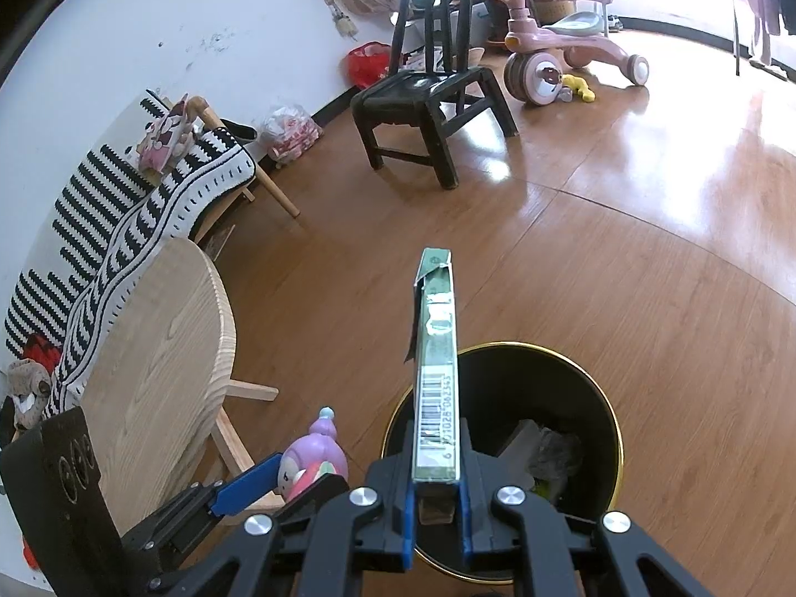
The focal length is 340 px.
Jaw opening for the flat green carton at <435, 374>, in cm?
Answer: 1.3 cm
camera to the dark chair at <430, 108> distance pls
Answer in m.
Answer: 0.707 m
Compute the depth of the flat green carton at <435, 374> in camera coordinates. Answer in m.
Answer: 0.105 m
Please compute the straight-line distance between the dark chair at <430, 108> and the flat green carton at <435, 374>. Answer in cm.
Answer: 86.4 cm
